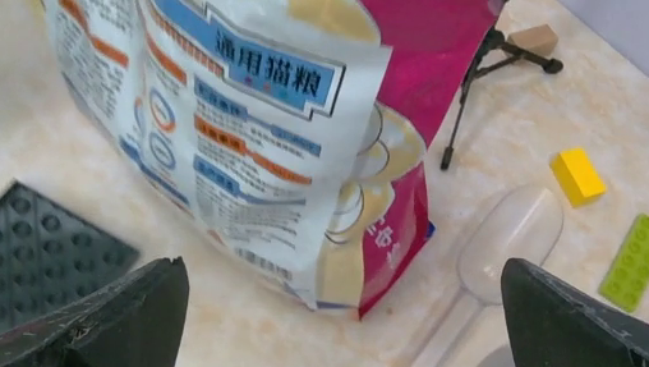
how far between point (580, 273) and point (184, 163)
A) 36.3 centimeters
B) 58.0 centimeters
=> A)
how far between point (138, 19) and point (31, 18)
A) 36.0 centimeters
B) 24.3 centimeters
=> A)
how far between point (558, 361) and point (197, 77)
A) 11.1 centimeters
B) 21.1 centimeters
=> B)
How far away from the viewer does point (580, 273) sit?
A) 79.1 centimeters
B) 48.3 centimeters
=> B)
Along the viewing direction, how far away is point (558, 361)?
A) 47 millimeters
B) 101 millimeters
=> B)
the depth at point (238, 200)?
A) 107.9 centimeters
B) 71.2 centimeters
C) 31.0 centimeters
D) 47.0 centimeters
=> C)
